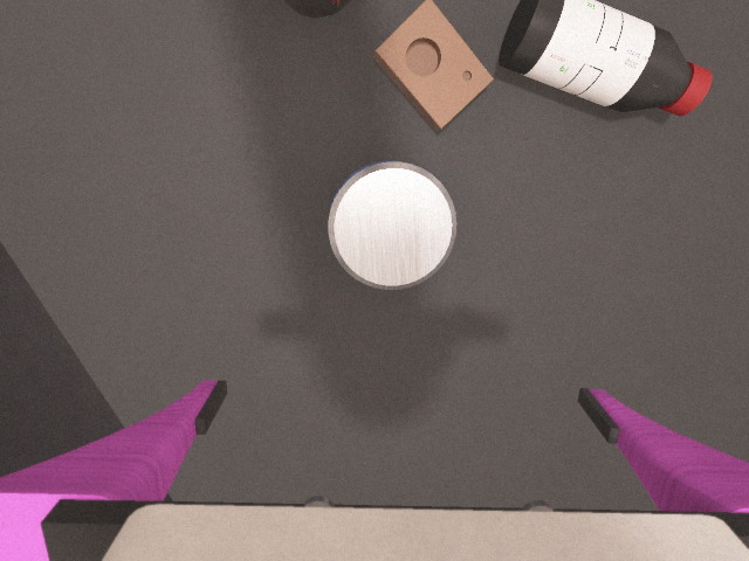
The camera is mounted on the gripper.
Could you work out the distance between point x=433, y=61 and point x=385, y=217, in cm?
10.5 cm
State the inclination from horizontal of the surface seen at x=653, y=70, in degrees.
11 deg
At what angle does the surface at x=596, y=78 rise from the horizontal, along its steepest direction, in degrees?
46 deg
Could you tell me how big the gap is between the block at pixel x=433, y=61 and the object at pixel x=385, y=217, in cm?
2.7 cm
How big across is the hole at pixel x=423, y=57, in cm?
2.2 cm
